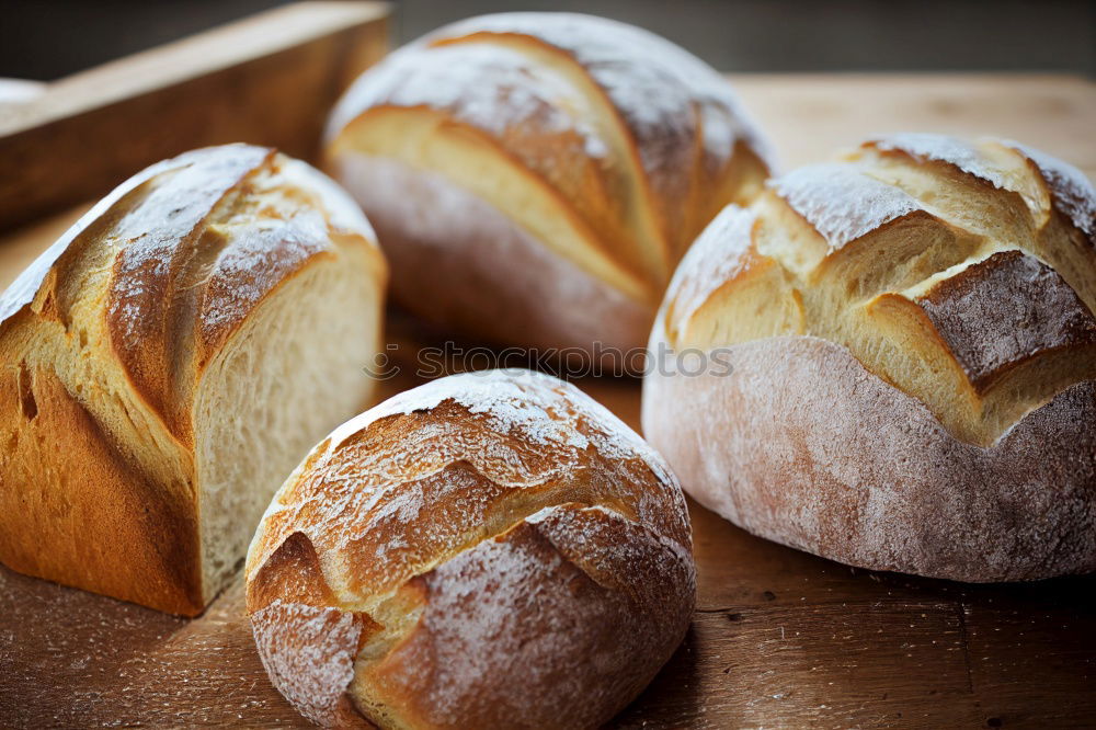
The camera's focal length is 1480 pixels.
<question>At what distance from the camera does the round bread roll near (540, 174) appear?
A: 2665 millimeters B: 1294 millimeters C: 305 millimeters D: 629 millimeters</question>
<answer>D</answer>
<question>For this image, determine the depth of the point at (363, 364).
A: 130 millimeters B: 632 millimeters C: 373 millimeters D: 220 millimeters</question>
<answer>B</answer>
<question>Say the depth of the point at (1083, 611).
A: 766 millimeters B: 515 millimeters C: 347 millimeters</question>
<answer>B</answer>
